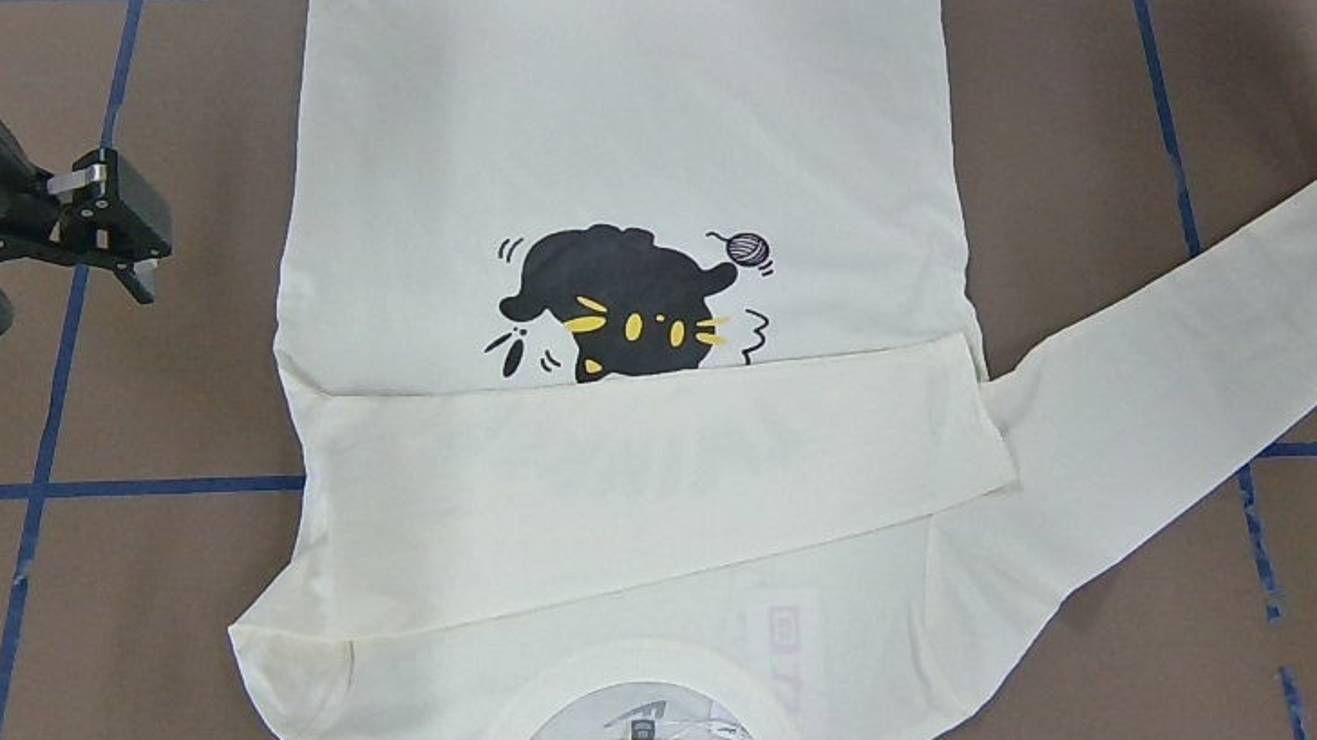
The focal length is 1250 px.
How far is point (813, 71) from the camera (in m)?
0.971
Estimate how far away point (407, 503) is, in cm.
80.8
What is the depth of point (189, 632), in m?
0.779
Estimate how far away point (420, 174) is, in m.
0.918
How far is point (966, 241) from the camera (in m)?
0.916
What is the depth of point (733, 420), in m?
0.846
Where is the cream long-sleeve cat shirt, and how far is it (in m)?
(648, 413), 0.841 m
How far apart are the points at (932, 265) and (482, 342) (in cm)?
32.4
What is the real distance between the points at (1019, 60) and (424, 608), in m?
0.604
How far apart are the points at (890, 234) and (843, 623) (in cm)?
28.6
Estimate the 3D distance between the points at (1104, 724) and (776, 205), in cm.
41.5
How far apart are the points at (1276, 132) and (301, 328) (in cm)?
74.2
